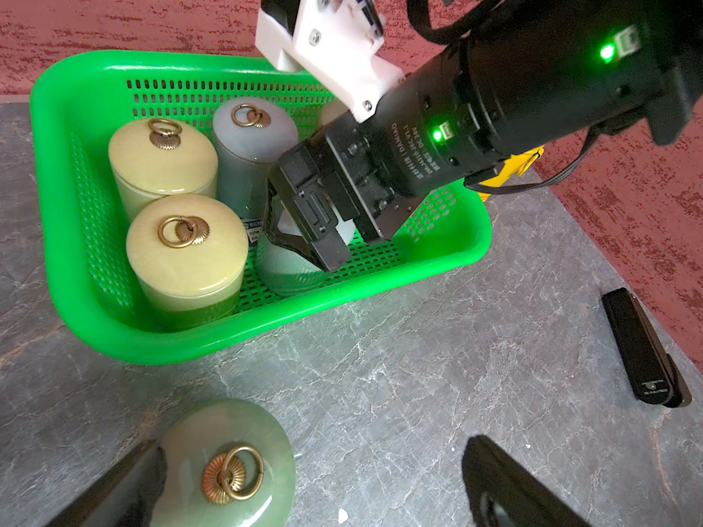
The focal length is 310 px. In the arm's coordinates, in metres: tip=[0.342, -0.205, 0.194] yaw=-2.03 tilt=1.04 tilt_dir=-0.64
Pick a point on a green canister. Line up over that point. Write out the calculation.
Green canister: pixel (223, 481)
Going straight down, the gripper lands at: (264, 464)
Offset right in the picture ≈ -0.021 m
Offset up in the picture ≈ -0.007 m
Picture right, in the arm's axes = (cos(yaw), sin(yaw)) = (cos(-2.03), sin(-2.03)) = (-0.443, -0.896)
Picture up, in the arm's axes = (-sin(yaw), cos(yaw)) = (0.896, -0.443)
Move = offset right * picture right + offset up * picture up = -0.021 * (-0.443, -0.896) + (-0.007) * (0.896, -0.443) = (0.003, 0.022) m
New position = tip + move = (0.342, -0.205) + (0.003, 0.022) = (0.345, -0.183) m
Distance to move = sqrt(0.003^2 + 0.022^2) = 0.022 m
Lined up before moving (within 0.02 m)? 0.022 >= 0.02, so no
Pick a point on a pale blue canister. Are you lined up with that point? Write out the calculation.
Pale blue canister: pixel (288, 274)
Going straight down, the gripper lands at: (264, 464)
Offset right in the picture ≈ 0.017 m
Offset up in the picture ≈ 0.140 m
Picture right, in the arm's axes = (cos(yaw), sin(yaw)) = (cos(-2.03), sin(-2.03)) = (-0.443, -0.896)
Picture up, in the arm's axes = (-sin(yaw), cos(yaw)) = (0.896, -0.443)
Move = offset right * picture right + offset up * picture up = 0.017 * (-0.443, -0.896) + 0.140 * (0.896, -0.443) = (0.118, -0.077) m
New position = tip + move = (0.342, -0.205) + (0.118, -0.077) = (0.460, -0.282) m
Distance to move = sqrt(0.118^2 + (-0.077)^2) = 0.141 m
Lined up (within 0.02 m)? 0.141 >= 0.02, so no
